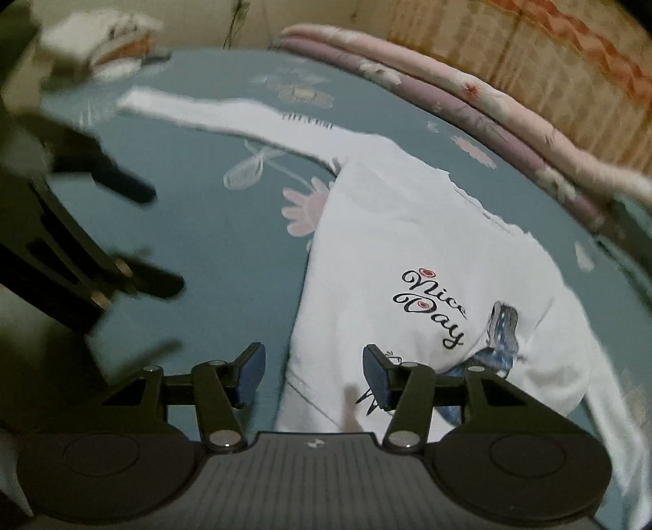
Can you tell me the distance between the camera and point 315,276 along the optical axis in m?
0.242

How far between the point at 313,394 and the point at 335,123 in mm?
500

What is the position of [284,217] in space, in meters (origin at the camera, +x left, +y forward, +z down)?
(0.031, 0.300, -0.063)

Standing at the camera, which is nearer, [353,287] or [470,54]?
[353,287]

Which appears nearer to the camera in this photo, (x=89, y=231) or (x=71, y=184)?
(x=89, y=231)

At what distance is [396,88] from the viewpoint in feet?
3.130

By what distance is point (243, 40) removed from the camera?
1498 mm

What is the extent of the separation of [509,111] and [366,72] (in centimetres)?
56.8

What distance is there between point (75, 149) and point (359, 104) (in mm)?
701

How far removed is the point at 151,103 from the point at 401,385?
0.588 meters

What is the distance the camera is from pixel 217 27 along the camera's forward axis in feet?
4.274

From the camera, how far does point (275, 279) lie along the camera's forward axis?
0.246 metres

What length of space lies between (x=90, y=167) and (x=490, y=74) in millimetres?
2612

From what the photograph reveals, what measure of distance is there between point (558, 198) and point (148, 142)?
3.636 ft

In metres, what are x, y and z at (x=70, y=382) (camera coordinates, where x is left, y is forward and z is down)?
(0.162, 0.144, 0.068)

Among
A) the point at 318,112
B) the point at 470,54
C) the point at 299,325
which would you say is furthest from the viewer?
the point at 470,54

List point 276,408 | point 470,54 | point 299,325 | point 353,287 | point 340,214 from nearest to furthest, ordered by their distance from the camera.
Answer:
1. point 276,408
2. point 299,325
3. point 353,287
4. point 340,214
5. point 470,54

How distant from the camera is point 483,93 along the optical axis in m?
0.796

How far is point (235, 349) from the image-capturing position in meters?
0.200

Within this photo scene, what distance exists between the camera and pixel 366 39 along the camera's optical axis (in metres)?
0.991

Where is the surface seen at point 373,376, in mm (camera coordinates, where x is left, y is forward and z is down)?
(-23, 116, 38)

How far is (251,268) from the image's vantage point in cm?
24.8
